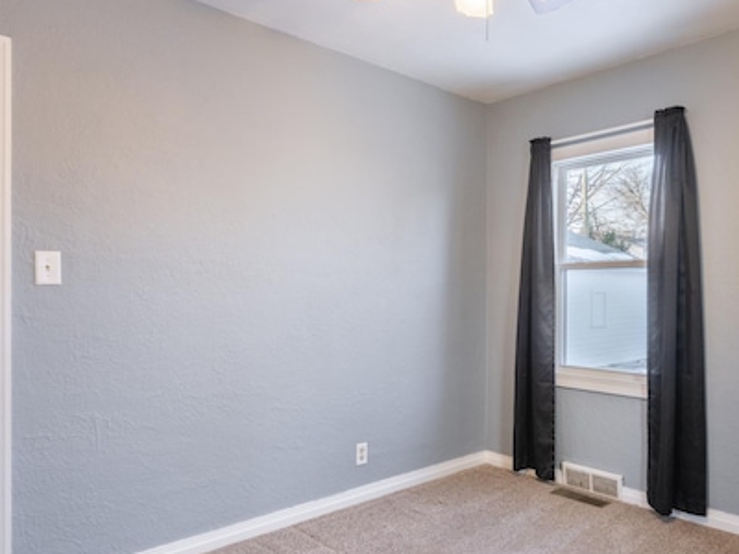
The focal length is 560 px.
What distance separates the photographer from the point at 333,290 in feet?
10.2

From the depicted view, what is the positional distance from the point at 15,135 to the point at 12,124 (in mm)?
40

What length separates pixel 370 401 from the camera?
3.26m

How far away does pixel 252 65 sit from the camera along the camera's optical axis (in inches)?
111

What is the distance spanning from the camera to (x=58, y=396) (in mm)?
2274

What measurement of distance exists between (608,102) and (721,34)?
64 cm

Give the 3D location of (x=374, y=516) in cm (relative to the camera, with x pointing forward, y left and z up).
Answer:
(297, -3, -127)

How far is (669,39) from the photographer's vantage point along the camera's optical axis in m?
2.86

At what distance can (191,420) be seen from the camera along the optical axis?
2603mm

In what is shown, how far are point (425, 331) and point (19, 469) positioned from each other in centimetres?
220

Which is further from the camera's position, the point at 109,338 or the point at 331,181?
the point at 331,181

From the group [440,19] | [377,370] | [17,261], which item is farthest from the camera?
[377,370]

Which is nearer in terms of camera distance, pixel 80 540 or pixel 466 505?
pixel 80 540

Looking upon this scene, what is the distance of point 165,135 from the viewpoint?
2554 mm

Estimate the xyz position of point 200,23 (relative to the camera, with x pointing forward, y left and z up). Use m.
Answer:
(2.66, 0.76, 1.15)

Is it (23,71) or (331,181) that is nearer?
(23,71)

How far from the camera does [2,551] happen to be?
2.13 metres

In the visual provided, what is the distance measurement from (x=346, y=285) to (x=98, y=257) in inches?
49.8

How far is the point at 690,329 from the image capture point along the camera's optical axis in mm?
2820

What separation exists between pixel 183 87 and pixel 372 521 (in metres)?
2.29

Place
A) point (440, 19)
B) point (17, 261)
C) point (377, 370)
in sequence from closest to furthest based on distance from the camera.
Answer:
point (17, 261) → point (440, 19) → point (377, 370)

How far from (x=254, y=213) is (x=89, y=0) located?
3.51ft

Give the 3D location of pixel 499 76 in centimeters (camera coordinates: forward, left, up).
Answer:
(344, -80, 122)
